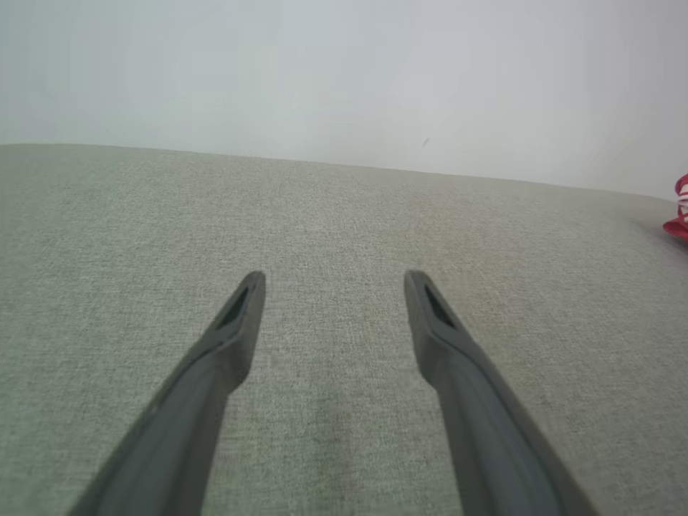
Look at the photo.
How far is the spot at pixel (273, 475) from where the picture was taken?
The camera is 0.133 m from the spot at pixel (273, 475).
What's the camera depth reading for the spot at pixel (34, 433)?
Its depth is about 0.125 m.
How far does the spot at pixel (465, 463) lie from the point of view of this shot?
I'd estimate 0.066 m.
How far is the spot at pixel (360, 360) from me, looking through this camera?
Maybe 0.177 m.
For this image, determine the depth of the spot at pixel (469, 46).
Maybe 0.510 m.
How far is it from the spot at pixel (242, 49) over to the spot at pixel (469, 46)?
They're about 0.327 m apart.
